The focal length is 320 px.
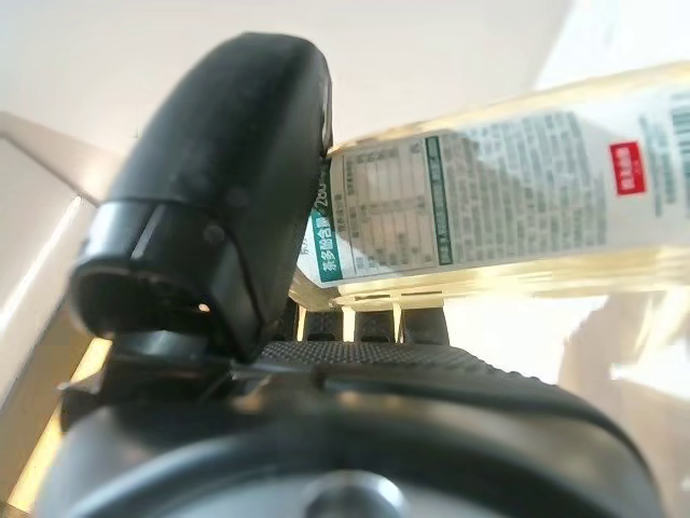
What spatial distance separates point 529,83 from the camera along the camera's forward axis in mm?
273

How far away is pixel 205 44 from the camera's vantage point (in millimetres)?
310

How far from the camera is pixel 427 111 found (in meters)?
0.319

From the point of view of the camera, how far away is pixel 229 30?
11.54 inches

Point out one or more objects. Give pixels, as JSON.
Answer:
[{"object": "labelled bottle", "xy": [518, 193]}]
